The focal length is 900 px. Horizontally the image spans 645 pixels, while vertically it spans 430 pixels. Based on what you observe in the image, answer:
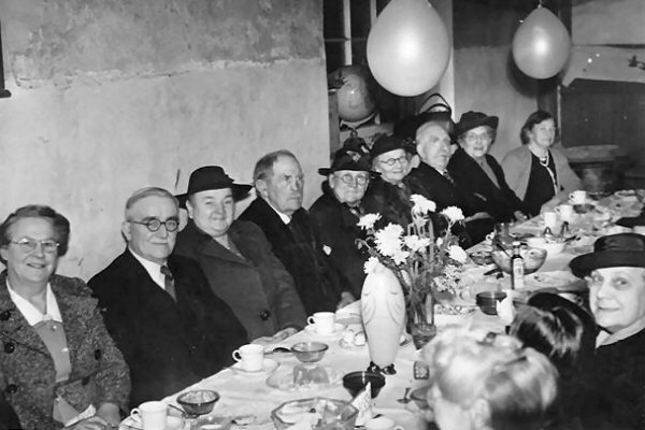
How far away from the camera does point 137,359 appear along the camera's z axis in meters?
3.44

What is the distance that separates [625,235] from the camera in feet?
9.29

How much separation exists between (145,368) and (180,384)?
0.15 meters

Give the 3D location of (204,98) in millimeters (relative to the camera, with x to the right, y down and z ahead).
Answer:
(-584, -579, 4465)

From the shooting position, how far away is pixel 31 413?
3027mm

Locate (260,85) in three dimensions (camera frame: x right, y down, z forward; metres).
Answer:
(-0.34, -0.71, 4.95)

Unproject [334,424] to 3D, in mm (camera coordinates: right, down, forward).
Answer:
(33, 552, 2377)

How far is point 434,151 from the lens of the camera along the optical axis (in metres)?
5.71

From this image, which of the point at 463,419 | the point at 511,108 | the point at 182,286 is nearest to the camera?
the point at 463,419

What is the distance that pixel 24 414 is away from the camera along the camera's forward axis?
9.89ft

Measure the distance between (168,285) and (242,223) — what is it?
73 cm

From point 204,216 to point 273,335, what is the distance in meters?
0.61

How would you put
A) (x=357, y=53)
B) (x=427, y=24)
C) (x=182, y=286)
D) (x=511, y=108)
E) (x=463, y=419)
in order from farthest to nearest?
(x=511, y=108), (x=357, y=53), (x=427, y=24), (x=182, y=286), (x=463, y=419)

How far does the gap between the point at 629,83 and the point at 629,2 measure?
30.8 inches

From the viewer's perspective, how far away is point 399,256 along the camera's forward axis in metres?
2.93

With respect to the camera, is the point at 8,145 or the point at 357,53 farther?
the point at 357,53

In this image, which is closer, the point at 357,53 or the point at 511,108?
the point at 357,53

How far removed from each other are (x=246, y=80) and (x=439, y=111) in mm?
2363

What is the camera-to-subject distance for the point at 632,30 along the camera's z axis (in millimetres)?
8516

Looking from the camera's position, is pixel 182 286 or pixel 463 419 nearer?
pixel 463 419

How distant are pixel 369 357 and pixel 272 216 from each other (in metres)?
1.55

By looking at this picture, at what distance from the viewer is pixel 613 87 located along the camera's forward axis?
8586mm

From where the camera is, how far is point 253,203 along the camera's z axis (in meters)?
4.52
